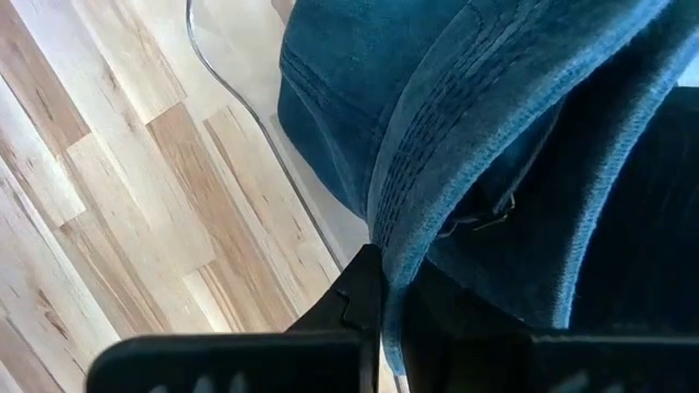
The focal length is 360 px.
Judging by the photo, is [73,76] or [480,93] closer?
[480,93]

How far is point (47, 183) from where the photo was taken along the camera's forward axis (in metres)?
0.288

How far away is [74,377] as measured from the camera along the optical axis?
327 millimetres

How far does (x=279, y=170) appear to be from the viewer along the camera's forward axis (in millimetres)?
264

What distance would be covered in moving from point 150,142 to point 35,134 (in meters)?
0.099

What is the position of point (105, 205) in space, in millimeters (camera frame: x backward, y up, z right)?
(-286, -7, -205)

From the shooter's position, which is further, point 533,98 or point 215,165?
point 215,165

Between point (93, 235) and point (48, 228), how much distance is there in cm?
4.1

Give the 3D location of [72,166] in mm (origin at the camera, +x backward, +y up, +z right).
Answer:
(-282, 25, -229)

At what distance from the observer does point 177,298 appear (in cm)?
29.7

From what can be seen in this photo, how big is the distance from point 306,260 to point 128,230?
0.151 metres

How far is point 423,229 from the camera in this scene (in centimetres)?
7.8

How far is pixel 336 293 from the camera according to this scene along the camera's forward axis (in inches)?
2.86

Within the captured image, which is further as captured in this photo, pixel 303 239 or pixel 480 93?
pixel 303 239

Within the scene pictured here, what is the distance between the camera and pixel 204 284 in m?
0.291

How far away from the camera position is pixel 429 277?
80mm

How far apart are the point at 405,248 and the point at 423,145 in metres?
0.026

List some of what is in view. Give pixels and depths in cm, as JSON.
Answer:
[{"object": "hat", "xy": [481, 142], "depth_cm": 7.1}]
